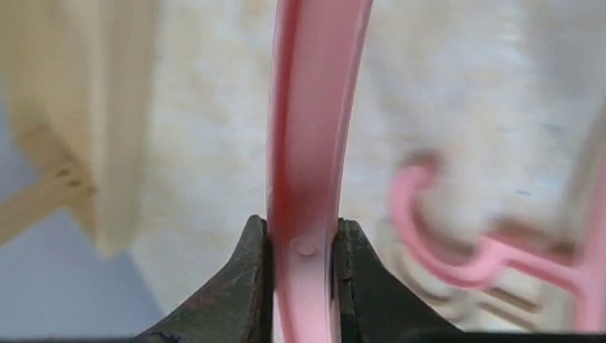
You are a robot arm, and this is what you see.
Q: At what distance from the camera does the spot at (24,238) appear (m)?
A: I'd estimate 0.830 meters.
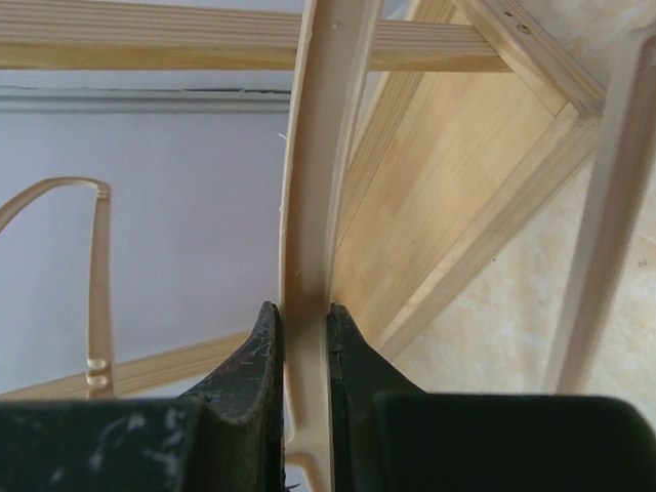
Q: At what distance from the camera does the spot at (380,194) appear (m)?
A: I'd estimate 0.632 meters.
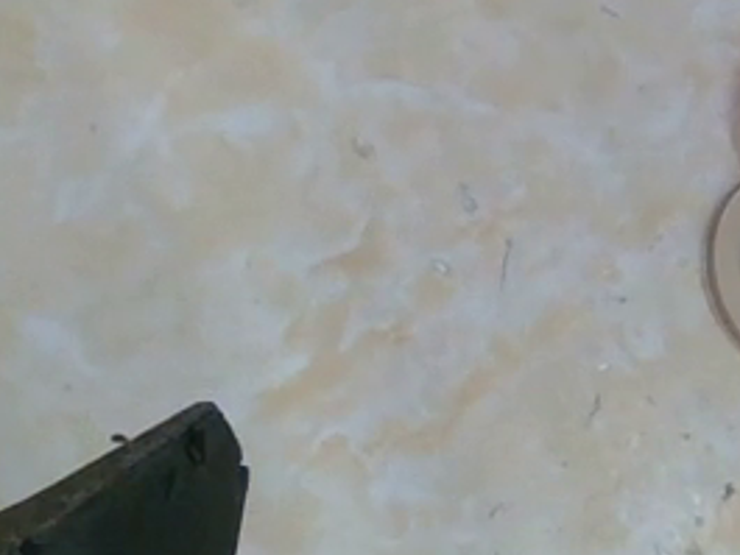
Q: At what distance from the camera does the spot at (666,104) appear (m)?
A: I'd estimate 0.424 meters.
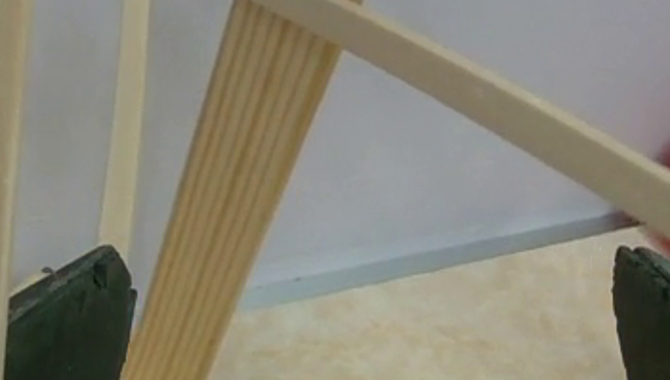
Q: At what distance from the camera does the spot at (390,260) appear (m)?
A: I'd estimate 0.740 meters.
